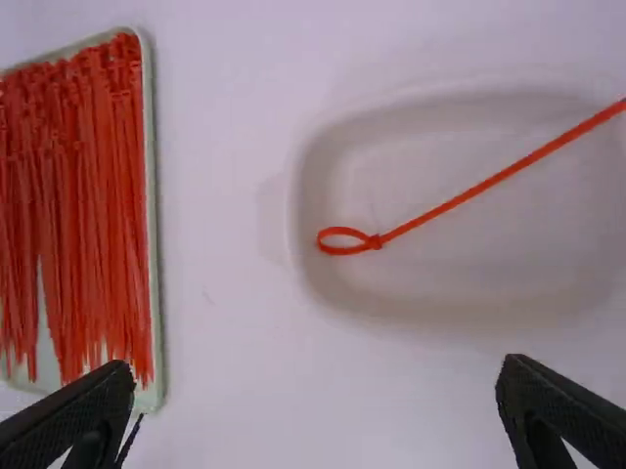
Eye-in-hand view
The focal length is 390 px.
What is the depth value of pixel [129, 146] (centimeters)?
36.0 cm
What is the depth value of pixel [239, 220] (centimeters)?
32.1 cm
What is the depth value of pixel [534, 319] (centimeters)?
23.0 cm
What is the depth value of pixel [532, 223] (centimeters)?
22.8 cm
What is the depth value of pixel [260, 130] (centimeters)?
31.0 cm
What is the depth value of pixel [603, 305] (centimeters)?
21.2 cm
